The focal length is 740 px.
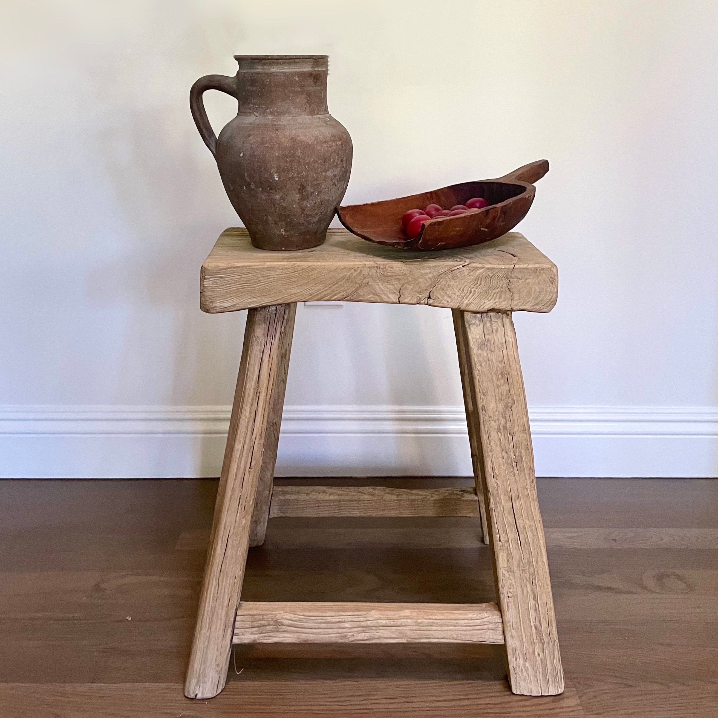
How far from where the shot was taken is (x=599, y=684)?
107cm

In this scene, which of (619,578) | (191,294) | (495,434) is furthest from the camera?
(191,294)

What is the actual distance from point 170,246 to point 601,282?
900 mm

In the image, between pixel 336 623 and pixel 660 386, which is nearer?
pixel 336 623

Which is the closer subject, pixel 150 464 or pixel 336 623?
pixel 336 623

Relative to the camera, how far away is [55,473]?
166 cm

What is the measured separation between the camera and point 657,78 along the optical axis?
1426mm

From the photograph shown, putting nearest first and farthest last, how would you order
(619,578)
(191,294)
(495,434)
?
(495,434), (619,578), (191,294)

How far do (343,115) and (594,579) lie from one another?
980mm

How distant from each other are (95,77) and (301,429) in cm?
82

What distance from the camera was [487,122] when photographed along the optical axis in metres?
1.45

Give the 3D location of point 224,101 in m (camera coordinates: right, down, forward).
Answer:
(-0.26, -0.49, 1.43)

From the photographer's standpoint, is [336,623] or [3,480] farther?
[3,480]

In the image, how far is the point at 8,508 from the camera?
5.07 ft

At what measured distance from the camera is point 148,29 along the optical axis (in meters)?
1.40

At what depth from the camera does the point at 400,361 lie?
62.7 inches

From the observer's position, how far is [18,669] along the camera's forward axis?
3.60 feet

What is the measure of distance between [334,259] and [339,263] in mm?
26

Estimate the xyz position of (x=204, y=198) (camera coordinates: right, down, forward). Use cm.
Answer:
(-31, -32, 150)

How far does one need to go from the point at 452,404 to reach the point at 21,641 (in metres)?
0.93

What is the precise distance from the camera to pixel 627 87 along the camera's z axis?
1.43 m

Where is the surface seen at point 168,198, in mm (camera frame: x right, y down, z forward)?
(-386, -325, 1503)

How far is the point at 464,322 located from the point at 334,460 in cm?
73
